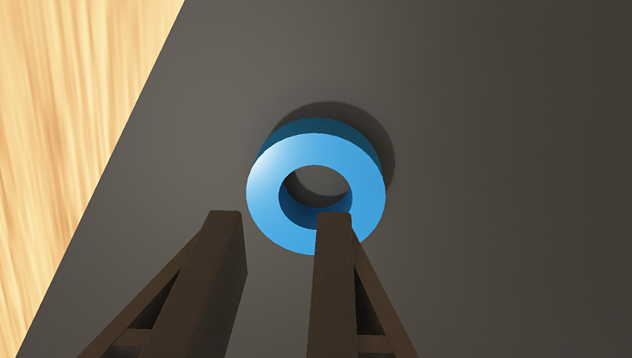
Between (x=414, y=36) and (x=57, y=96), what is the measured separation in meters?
0.16

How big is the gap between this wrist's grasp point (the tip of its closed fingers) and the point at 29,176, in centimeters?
18.9

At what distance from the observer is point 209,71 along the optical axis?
0.618 feet

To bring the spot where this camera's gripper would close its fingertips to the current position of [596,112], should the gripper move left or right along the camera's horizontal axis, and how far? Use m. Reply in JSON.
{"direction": "right", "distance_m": 0.125}

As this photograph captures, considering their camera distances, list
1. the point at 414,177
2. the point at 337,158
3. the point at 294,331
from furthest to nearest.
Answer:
the point at 294,331 → the point at 414,177 → the point at 337,158

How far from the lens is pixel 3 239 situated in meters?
0.23

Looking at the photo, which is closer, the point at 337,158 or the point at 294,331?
the point at 337,158

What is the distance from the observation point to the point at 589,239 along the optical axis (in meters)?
0.22

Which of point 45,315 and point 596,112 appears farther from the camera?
point 45,315

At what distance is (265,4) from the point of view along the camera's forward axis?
175mm

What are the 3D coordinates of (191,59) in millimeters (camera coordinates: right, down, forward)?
(-52, -50, 186)

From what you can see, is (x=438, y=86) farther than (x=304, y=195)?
No

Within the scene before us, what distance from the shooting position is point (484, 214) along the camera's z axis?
21.3 cm

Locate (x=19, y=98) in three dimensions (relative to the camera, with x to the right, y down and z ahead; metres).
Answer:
(-0.132, -0.036, 0.199)

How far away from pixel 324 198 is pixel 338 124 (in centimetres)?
4.0

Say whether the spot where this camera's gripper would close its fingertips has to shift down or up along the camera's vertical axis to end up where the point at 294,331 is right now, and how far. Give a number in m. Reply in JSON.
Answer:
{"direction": "down", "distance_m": 0.075}

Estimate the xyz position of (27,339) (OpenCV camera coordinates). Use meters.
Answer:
(-0.173, 0.096, 0.267)

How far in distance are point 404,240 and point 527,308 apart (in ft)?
0.26

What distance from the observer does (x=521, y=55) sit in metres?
0.18

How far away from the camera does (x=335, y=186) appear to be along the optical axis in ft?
0.69

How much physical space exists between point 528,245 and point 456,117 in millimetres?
79

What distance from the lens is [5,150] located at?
211 millimetres

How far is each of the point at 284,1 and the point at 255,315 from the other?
0.17 m

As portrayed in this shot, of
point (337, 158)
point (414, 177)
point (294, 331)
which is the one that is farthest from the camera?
point (294, 331)

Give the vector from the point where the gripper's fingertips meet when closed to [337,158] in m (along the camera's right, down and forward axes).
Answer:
(0.015, -0.020, 0.101)

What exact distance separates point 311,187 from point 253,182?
0.03 meters

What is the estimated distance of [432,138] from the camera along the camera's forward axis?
0.20 m
